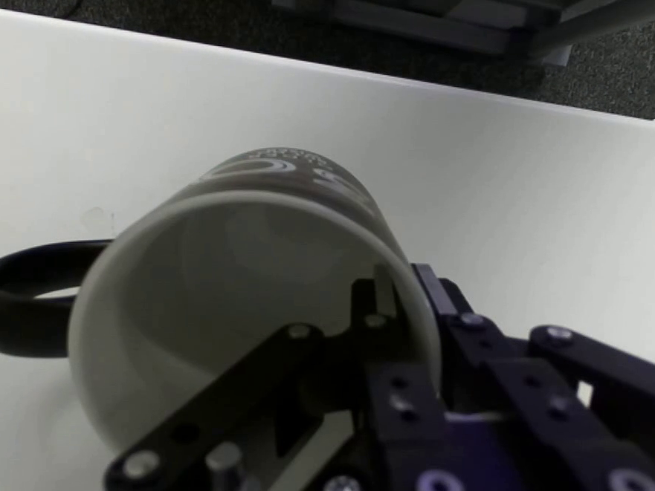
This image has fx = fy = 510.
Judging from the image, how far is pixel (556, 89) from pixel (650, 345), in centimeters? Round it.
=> 98 cm
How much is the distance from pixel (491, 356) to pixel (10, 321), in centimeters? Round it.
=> 13 cm
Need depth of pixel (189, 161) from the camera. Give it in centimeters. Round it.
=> 26 cm
